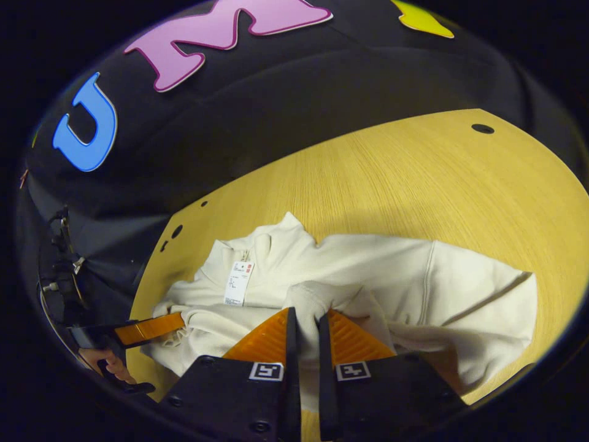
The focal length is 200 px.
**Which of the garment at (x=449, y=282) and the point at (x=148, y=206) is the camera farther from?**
The point at (x=148, y=206)

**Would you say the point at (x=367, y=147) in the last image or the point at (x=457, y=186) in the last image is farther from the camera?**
The point at (x=367, y=147) in the last image

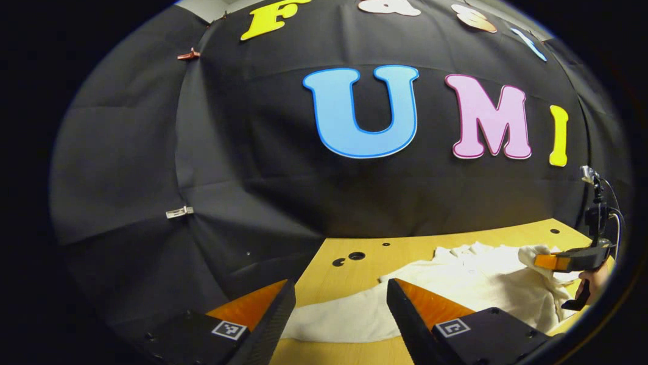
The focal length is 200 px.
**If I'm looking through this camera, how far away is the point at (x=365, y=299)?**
Approx. 34.7 centimeters

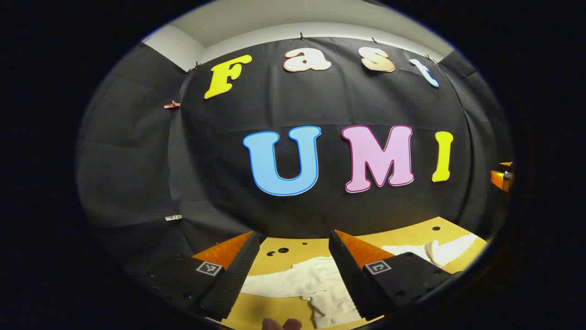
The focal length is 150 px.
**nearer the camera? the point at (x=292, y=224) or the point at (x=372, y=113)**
The point at (x=372, y=113)

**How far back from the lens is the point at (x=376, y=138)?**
Approx. 54.9 centimeters

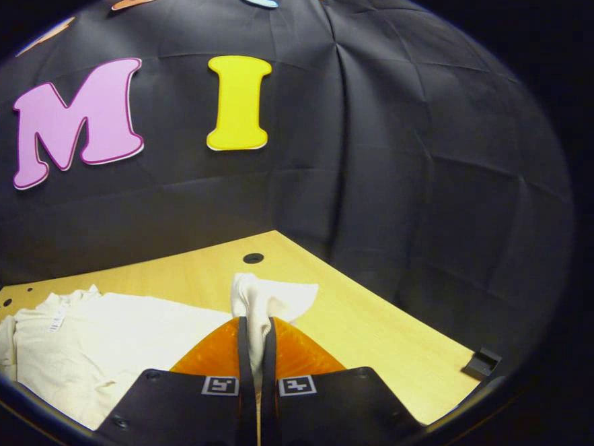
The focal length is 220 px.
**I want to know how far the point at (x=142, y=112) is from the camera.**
Approx. 32.5 centimeters

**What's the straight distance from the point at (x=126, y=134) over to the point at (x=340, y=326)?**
Approx. 60.2 centimeters

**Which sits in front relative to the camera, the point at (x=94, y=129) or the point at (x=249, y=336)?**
The point at (x=249, y=336)

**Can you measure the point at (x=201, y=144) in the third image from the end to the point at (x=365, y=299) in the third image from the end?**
Approx. 70.5 centimeters

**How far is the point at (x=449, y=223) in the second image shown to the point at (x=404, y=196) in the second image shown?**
Approx. 21.7 centimeters

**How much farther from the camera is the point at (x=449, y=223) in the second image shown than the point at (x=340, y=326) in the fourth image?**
24.5 centimeters

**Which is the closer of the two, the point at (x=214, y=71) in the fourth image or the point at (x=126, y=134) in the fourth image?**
The point at (x=126, y=134) in the fourth image

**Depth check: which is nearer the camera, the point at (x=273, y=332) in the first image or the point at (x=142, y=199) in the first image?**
The point at (x=273, y=332) in the first image

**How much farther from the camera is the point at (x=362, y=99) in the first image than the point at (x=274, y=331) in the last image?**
18.9 centimeters

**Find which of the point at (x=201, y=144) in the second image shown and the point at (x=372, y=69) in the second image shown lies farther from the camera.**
The point at (x=201, y=144) in the second image shown

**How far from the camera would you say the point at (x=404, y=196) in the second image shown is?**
Approx. 56.8 centimeters

